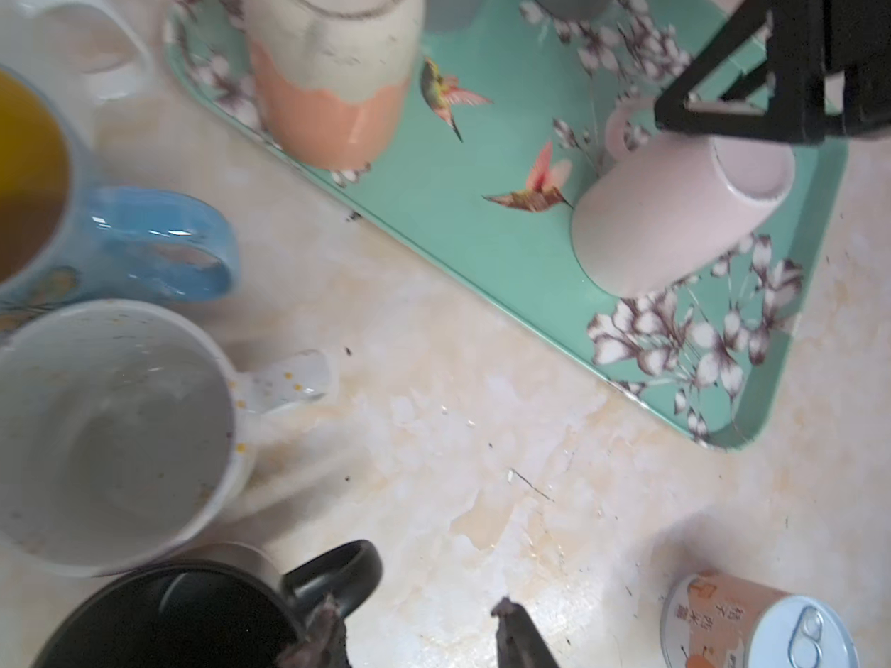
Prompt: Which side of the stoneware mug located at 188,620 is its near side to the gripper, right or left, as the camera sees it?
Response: Right.

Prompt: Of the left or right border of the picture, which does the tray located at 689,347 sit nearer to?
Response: Right.

